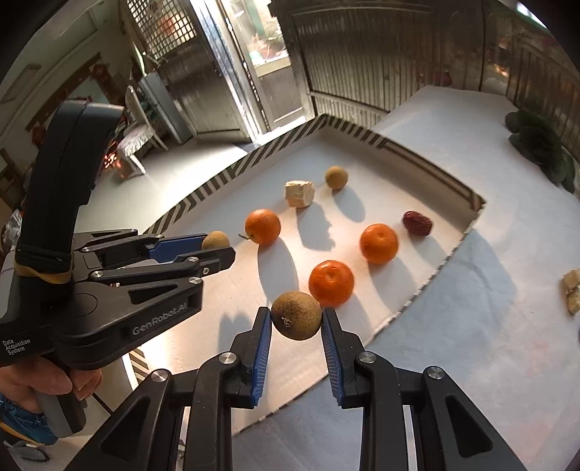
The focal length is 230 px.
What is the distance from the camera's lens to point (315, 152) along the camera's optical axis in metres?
0.276

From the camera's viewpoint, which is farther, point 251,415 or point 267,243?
point 267,243

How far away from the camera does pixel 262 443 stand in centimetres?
11.4

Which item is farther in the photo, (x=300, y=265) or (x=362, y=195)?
(x=362, y=195)

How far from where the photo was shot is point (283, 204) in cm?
23.8

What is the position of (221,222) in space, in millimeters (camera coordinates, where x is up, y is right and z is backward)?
(16, -76, -245)

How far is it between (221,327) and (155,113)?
308.3cm

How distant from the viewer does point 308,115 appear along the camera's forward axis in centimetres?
108.3

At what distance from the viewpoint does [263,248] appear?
0.212 meters

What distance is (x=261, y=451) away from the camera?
110mm

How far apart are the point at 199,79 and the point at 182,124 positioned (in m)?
0.833

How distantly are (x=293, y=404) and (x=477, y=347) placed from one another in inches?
5.87

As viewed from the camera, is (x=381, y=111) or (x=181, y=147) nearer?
(x=381, y=111)

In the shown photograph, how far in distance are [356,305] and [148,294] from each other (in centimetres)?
14.0

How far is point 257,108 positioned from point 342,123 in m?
1.720

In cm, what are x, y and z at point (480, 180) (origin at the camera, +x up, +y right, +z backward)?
(7.3, 22.8, -19.7)

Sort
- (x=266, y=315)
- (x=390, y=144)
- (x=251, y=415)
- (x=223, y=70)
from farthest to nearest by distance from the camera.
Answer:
(x=223, y=70) > (x=390, y=144) > (x=251, y=415) > (x=266, y=315)

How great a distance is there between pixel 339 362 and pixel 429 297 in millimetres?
121

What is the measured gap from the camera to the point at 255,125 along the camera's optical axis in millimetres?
1762

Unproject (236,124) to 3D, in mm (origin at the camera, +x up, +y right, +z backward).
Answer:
(955, -452, -1738)

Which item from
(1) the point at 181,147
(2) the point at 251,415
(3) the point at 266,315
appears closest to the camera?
(3) the point at 266,315

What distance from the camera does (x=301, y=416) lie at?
0.404ft

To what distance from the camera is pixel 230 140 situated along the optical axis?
6.331ft
